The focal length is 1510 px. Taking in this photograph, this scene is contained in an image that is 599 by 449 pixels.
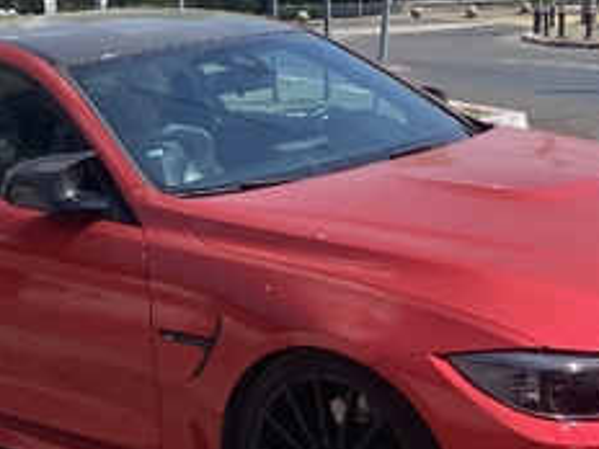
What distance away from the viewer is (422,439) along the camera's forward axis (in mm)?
3774

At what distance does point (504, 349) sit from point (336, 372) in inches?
18.7

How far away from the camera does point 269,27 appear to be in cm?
570

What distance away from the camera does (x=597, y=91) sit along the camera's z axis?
65.5 ft

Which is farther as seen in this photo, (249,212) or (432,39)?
(432,39)

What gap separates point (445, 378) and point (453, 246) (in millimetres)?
451

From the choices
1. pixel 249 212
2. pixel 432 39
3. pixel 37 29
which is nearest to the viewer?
pixel 249 212

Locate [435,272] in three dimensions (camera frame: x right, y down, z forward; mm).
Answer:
(352, 124, 3906)

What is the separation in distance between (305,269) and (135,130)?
990mm

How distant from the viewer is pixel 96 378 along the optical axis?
180 inches

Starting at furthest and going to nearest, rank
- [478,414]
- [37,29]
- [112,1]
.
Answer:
[112,1] > [37,29] > [478,414]

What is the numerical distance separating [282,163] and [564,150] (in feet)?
3.35

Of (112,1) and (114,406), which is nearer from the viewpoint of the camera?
(114,406)

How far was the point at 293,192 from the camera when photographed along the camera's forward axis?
14.9 ft

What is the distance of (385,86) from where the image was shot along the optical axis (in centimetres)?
566

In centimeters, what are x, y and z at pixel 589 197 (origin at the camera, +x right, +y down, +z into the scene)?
(87, -8, 449)

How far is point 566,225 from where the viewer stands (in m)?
4.21

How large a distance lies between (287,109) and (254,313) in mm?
1237

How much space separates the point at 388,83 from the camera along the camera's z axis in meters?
5.70

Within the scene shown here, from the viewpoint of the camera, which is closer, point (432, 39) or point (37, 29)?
point (37, 29)

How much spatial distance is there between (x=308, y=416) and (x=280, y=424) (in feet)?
0.33

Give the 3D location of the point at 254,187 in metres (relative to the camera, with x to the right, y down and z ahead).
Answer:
(-0.14, -0.11, 4.63)

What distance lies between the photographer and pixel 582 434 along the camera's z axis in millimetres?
3624
